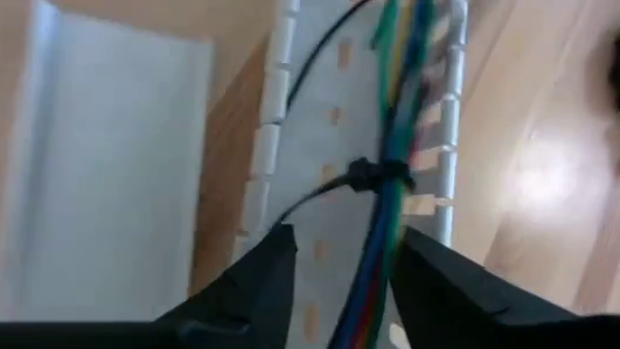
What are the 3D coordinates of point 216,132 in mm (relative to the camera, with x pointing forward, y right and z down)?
(130, -32, -14)

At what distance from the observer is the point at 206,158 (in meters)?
0.128

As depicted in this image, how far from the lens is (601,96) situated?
212 mm

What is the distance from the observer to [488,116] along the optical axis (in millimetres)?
178

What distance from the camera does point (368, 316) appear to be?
0.093 metres

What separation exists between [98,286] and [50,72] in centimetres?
6.5

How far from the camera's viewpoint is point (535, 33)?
0.637ft

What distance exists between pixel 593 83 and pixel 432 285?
205mm

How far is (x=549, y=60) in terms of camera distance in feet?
0.647

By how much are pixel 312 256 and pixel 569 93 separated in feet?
0.581

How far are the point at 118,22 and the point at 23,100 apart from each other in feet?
0.119

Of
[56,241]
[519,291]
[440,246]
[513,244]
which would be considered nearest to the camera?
[519,291]

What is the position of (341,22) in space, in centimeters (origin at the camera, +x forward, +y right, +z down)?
(13.1, 1.1, -5.2)

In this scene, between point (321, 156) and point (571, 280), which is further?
point (571, 280)

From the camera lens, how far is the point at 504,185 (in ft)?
0.587

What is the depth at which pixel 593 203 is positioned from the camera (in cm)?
20.3

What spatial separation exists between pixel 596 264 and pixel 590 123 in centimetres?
7.7

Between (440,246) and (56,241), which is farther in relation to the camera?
(56,241)

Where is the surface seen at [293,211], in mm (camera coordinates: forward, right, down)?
(117, -5, 11)

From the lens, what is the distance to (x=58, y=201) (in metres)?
0.112

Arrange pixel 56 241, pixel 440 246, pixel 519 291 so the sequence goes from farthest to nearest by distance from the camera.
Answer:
pixel 56 241 → pixel 440 246 → pixel 519 291

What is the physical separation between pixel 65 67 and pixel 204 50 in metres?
0.042
